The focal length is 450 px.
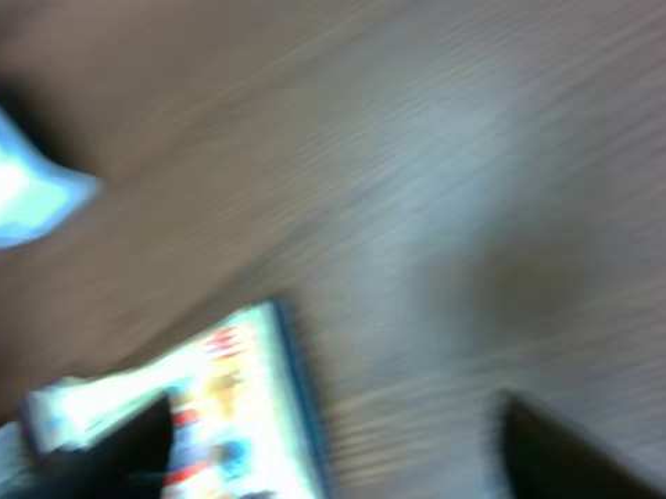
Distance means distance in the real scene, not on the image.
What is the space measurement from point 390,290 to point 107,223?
0.744 feet

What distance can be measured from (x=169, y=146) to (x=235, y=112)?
0.190 ft

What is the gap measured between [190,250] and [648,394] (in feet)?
0.97

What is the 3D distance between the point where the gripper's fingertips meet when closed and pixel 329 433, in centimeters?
22.2

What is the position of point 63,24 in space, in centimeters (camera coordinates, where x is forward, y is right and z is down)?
(35.3, -21.3, -17.8)

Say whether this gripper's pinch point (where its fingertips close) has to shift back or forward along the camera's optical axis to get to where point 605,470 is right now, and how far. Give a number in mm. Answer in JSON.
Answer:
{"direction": "back", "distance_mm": 34}

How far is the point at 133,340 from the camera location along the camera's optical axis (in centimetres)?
34.8

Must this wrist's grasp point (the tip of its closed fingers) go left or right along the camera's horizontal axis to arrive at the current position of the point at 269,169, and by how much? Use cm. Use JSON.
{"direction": "left", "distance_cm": 4.3}

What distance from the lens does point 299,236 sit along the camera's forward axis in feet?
0.97

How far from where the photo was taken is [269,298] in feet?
1.01

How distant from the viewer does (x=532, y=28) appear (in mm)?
244

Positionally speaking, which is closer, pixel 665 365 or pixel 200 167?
pixel 665 365

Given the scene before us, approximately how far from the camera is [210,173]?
317mm

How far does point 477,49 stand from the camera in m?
0.25

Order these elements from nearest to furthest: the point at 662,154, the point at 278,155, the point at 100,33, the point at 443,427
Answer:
the point at 662,154 < the point at 443,427 < the point at 278,155 < the point at 100,33

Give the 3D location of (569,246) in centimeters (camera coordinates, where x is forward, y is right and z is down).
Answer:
(24.5, 13.0, -0.2)

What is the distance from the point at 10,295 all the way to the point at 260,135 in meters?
0.27

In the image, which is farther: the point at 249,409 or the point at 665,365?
the point at 249,409

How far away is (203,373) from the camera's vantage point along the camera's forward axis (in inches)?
12.24

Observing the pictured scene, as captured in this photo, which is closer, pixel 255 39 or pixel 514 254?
pixel 514 254

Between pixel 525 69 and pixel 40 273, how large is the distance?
1.289 ft

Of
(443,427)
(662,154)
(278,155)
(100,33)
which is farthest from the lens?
(100,33)

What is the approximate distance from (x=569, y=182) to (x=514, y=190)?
29 mm

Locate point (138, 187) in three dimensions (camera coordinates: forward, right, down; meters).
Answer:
(0.338, -0.146, -0.046)

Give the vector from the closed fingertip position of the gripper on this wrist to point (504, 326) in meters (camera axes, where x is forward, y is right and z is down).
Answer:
(0.164, 0.099, 0.010)

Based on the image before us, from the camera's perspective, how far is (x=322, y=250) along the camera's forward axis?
0.29 m

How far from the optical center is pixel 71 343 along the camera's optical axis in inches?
14.55
